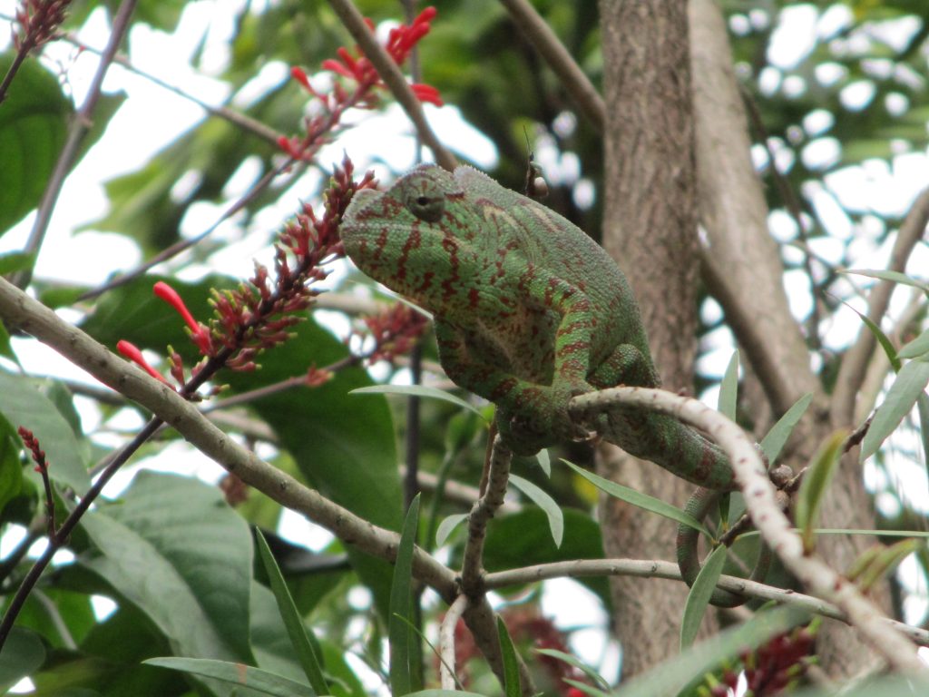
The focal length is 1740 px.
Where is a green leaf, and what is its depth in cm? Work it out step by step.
Position in the image: (179, 563)
Endpoints: (124, 492), (253, 661)
Apparent span = sqrt((253 - 124)^2 + (661 - 492)^2) = 213 px
True span ≈ 9.7 cm
Distance from the camera = focal length * true span / apparent span = 1740 * 9.7 / 213 = 79.2 cm
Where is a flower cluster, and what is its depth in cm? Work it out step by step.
Position in the image: (262, 293)
Endpoints: (165, 382), (374, 183)
Apparent span = sqrt((374 - 165)^2 + (382 - 183)^2) = 289 px
True span ≈ 10.7 cm
Distance from the camera = focal length * true span / apparent span = 1740 * 10.7 / 289 = 64.4 cm
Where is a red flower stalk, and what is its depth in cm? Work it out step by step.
Position in the image: (361, 89)
Endpoints: (281, 149), (434, 16)
Apparent span = sqrt((434 - 281)^2 + (149 - 16)^2) = 203 px
True span ≈ 10.6 cm
Distance from the camera = focal length * true span / apparent span = 1740 * 10.6 / 203 = 90.9 cm
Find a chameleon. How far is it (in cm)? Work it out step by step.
Position in the image: (521, 312)
Endpoints: (362, 190), (733, 488)
Apparent span = sqrt((733 - 362)^2 + (488 - 190)^2) = 476 px
True span ≈ 18.8 cm
Distance from the camera = focal length * true span / apparent span = 1740 * 18.8 / 476 = 68.7 cm
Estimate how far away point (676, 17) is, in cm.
107.2
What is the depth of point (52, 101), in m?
0.96
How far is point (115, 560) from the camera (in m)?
0.78
